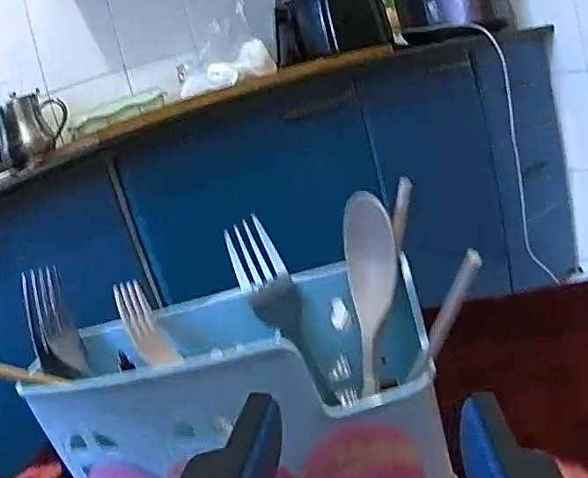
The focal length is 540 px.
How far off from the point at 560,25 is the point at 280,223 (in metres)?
1.057

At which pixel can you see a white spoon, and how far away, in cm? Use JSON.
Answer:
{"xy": [369, 268], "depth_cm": 24.0}

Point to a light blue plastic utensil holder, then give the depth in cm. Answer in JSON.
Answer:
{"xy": [322, 440], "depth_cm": 20.8}

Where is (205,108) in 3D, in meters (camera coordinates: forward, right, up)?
(0.765, -0.131, 0.189)

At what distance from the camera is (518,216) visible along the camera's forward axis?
1314 millimetres

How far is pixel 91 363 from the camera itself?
28.2cm

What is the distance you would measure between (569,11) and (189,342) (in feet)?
4.798

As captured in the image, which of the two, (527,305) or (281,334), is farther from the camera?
(527,305)

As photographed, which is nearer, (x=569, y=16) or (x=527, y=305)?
(x=527, y=305)

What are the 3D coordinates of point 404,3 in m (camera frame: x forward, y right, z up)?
(1.371, 0.287, 0.654)

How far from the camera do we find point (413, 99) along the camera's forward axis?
3.449 feet

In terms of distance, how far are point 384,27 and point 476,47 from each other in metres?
0.225

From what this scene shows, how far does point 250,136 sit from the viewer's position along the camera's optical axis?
0.837 m

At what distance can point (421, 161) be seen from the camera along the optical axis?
1077 millimetres

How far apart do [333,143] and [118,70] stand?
0.602 m

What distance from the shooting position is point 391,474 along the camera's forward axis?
0.215 meters

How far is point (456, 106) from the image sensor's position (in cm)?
113.6

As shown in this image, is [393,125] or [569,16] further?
[569,16]

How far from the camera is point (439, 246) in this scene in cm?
113.0
